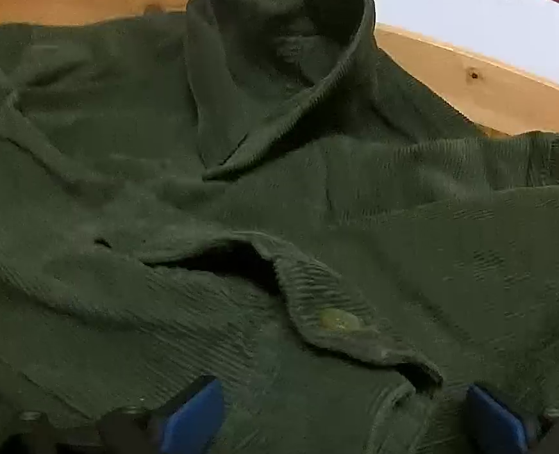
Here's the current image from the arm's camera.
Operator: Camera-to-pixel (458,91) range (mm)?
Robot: It's roughly 368 mm from the lens.
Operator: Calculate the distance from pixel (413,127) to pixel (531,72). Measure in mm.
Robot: Estimated: 154 mm.
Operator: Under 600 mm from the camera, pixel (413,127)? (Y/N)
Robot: Y
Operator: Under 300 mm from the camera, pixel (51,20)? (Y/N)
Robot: N
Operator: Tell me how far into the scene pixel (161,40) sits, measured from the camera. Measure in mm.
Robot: Estimated at 424 mm.
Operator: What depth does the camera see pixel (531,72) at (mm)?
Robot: I'd estimate 375 mm.
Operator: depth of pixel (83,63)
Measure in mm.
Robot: That's 391 mm.
